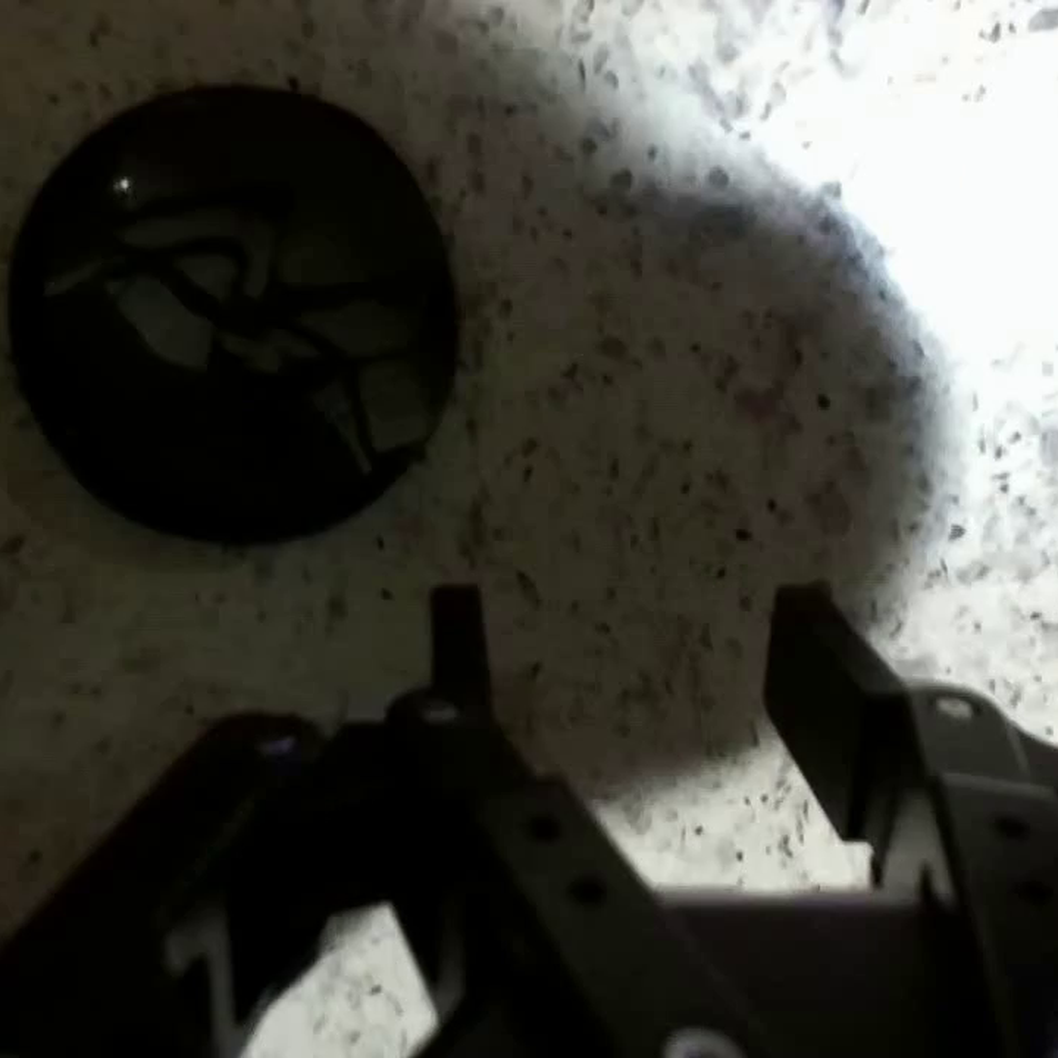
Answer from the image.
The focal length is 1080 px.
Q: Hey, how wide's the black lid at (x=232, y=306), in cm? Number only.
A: 7.4
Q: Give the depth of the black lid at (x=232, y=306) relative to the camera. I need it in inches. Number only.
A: 7.0
